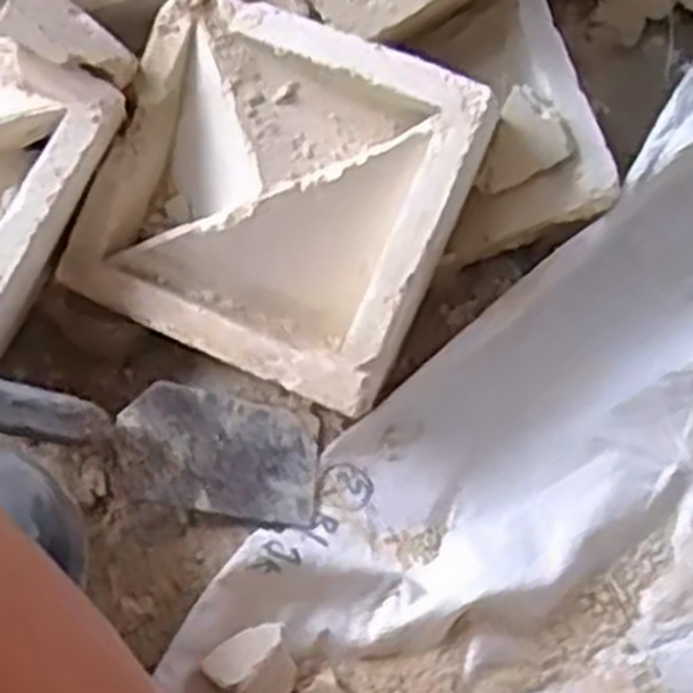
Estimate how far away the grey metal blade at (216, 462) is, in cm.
62.1
